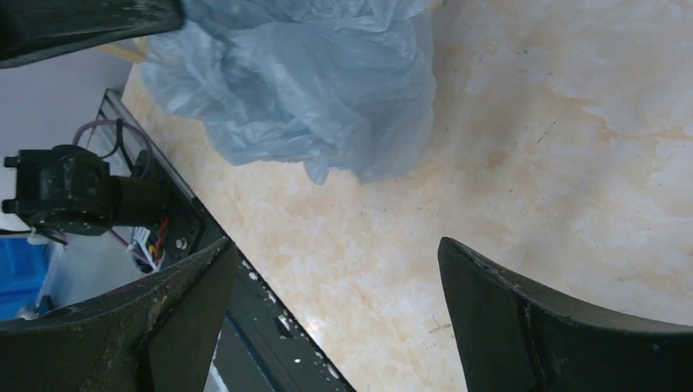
If I wanted my jaws lined up with the bag at pixel (311, 91), how far would I slide sideways? Answer in a sentence.
Answer: The lateral move that lines the hand up with the bag at pixel (311, 91) is 10 millimeters to the left.
Along the approach direction, how far is the bag at pixel (311, 91) past the fingertips? Answer in a sentence.
Answer: The remaining forward travel before the fingers are even with the bag at pixel (311, 91) is 44 millimeters.
